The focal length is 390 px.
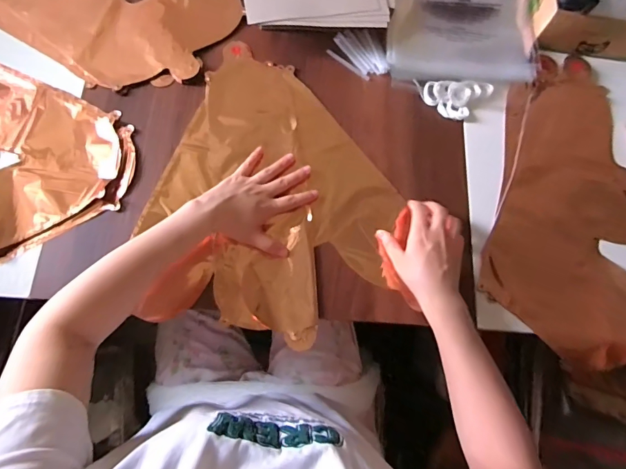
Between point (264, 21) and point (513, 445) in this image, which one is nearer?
point (513, 445)

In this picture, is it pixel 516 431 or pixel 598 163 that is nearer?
pixel 516 431

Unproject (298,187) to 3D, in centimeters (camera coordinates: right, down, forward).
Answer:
(-2.1, -6.6, 55.2)

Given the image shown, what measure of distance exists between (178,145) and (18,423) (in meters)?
0.376

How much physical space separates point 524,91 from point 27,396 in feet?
2.317

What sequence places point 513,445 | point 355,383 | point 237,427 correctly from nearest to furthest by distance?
point 237,427
point 513,445
point 355,383

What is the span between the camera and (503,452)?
40.9 centimetres

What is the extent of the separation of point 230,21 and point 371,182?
348 millimetres

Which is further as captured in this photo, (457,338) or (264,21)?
(264,21)

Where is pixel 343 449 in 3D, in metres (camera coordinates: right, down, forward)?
(0.025, 0.180, 0.331)

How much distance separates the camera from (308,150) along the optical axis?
0.559 meters

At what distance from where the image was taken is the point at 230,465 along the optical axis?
0.979 feet

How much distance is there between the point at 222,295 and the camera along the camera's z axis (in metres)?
0.487

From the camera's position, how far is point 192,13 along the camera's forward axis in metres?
0.621

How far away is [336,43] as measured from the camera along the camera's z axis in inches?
24.23

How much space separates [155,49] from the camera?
0.582 m

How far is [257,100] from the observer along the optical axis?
0.574 m

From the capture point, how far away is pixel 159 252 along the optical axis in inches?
16.62

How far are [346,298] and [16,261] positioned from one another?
1.389 ft

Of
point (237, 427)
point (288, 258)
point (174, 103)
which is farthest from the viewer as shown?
point (174, 103)

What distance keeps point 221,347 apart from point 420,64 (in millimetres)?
555

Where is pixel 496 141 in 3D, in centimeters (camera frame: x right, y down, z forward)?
(26.6, -13.5, 58.6)

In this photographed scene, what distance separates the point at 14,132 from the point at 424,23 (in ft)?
2.030
